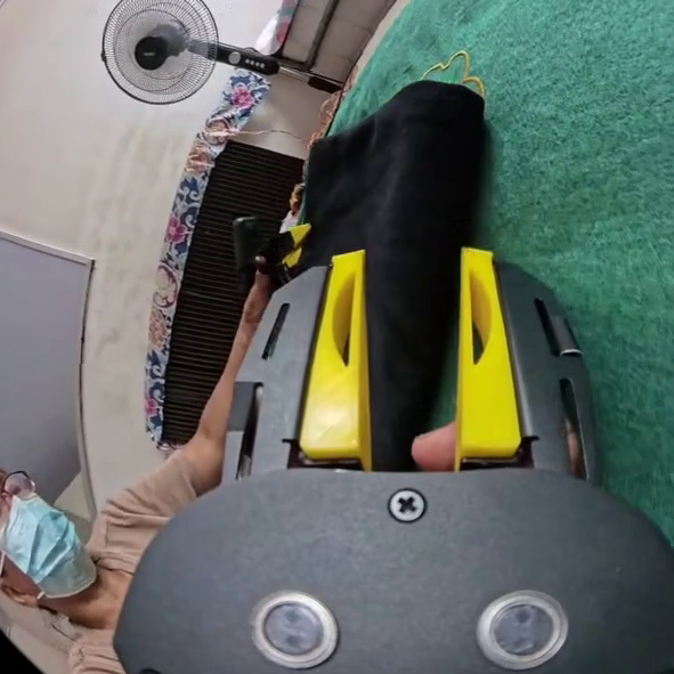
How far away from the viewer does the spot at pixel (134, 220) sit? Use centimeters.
157 centimeters

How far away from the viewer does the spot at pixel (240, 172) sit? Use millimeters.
1547 millimeters

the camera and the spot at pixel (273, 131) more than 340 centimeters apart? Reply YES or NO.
NO

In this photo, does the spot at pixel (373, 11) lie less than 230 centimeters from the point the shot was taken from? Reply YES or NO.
YES

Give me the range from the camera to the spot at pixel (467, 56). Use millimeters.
210 millimeters

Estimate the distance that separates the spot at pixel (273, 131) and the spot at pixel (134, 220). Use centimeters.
91 centimeters

